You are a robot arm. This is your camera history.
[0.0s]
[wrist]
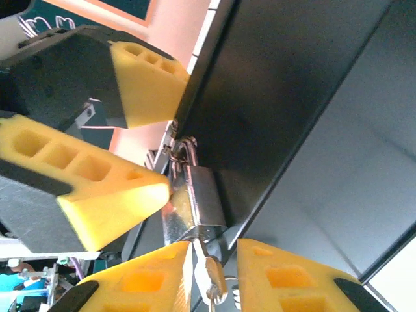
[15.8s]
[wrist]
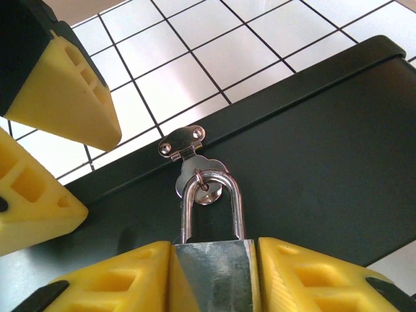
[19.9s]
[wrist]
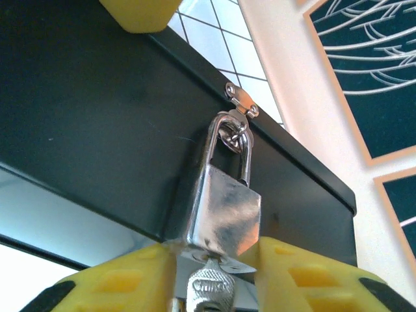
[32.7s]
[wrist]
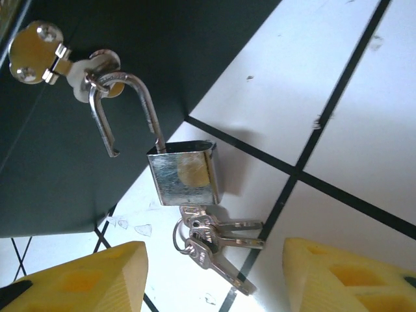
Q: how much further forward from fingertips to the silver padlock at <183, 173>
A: 2.6cm
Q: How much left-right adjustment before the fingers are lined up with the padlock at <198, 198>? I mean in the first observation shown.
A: 0.6cm left
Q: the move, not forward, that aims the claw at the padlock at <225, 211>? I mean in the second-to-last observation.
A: 0.4cm right, 2.0cm up
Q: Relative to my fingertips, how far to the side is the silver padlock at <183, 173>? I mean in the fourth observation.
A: 1.2cm left
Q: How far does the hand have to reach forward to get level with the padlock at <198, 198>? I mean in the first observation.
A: 1.3cm
